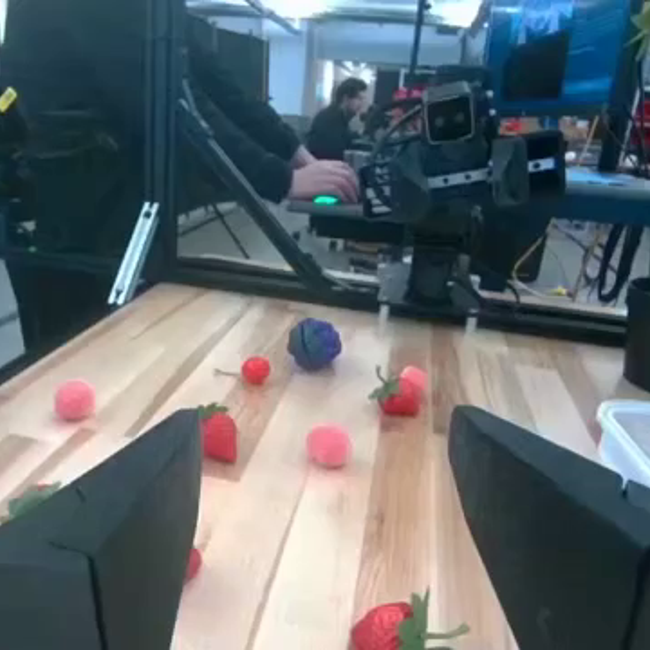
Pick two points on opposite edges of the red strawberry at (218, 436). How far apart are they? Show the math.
Physical size ≈ 3.9 cm
Endpoints: (216, 405), (221, 459)
Apparent size = sqrt((221 - 216)^2 + (459 - 405)^2) = 54 px
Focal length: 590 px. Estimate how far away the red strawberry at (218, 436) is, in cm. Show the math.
Distance = focal length * physical size / apparent size = 590 * 3.9 / 54 = 42.6 cm
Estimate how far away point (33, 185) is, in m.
0.861
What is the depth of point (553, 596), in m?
0.074
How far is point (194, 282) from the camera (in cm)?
80.6
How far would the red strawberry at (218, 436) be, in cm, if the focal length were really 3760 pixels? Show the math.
Distance = focal length * physical size / apparent size = 3760 * 3.9 / 54 = 271.6 cm
